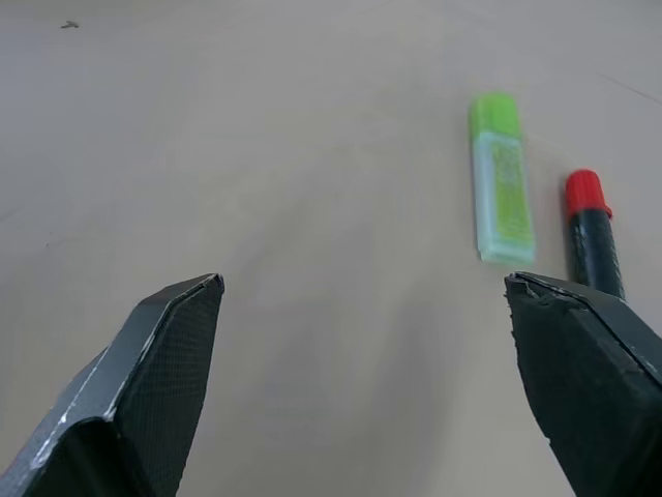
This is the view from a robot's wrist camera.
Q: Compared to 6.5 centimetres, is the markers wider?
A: No
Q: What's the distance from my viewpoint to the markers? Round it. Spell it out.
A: Twenty-two centimetres
